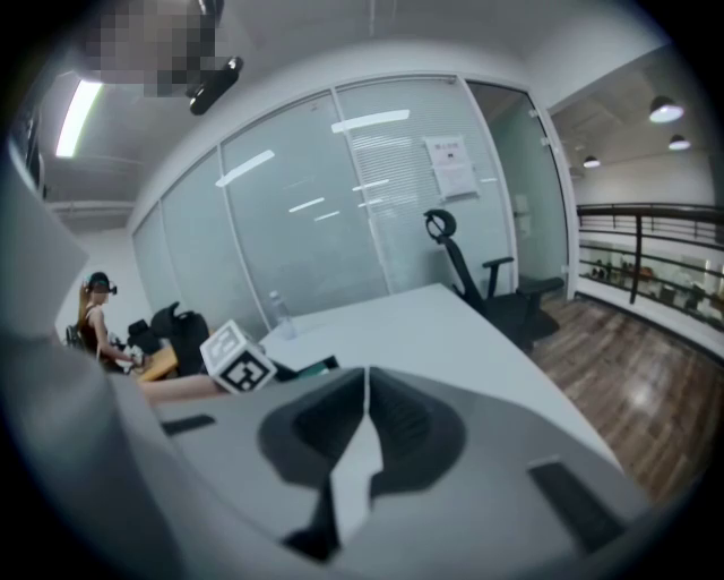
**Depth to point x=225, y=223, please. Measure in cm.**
116.4 centimetres

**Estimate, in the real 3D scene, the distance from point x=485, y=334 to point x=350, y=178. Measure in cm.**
118.9 centimetres

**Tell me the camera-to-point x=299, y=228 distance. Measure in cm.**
116.0 centimetres

